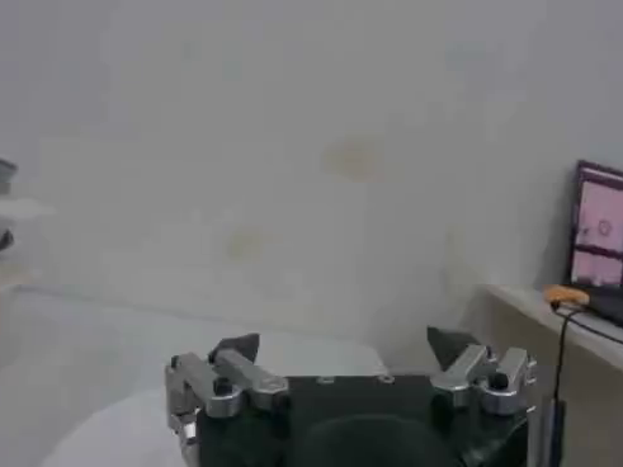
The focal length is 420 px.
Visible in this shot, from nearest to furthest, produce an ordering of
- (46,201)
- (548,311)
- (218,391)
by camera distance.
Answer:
(218,391), (548,311), (46,201)

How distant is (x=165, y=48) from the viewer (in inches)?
25.21

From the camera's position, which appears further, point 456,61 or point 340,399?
point 456,61

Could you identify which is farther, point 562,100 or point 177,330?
point 562,100

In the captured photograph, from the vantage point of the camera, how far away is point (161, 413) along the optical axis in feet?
1.346

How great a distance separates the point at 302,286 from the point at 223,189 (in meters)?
0.209

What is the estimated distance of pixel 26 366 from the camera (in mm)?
474

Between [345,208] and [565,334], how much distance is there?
14.57 inches

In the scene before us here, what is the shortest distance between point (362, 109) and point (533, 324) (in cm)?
52.3

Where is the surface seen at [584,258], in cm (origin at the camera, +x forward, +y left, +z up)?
(71.9, -49.0, -4.4)

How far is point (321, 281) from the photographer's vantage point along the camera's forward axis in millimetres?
718

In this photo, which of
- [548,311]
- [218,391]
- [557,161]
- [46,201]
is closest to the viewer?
[218,391]

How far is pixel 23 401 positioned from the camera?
41.4 centimetres

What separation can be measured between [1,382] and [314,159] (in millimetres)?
496

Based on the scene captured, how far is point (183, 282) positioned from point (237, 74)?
34.7 centimetres

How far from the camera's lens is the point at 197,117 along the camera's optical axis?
65.9cm

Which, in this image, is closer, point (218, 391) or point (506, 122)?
point (218, 391)

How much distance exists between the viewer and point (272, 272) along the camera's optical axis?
70.7 centimetres

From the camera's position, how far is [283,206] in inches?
27.22

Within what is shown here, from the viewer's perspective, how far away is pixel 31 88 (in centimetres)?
63.6

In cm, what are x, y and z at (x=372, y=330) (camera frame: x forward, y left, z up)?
(74.2, -11.0, -17.5)

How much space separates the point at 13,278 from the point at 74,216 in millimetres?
318

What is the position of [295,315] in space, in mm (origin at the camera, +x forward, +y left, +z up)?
(722, 28, -143)
